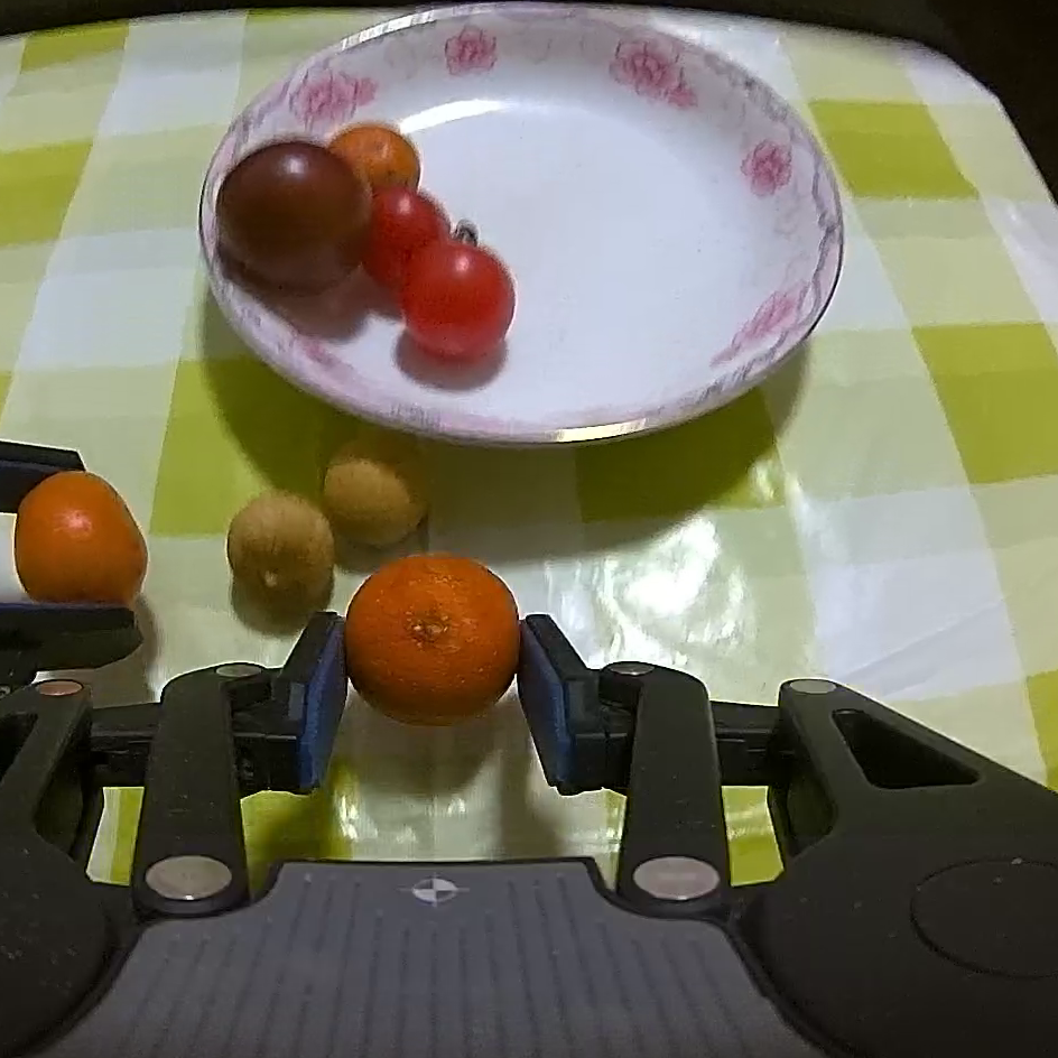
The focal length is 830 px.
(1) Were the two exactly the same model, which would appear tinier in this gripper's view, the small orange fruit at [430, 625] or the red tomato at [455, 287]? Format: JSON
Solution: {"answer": "the red tomato"}
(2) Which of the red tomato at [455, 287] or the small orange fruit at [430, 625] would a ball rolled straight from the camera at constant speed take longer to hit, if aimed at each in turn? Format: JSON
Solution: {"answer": "the red tomato"}
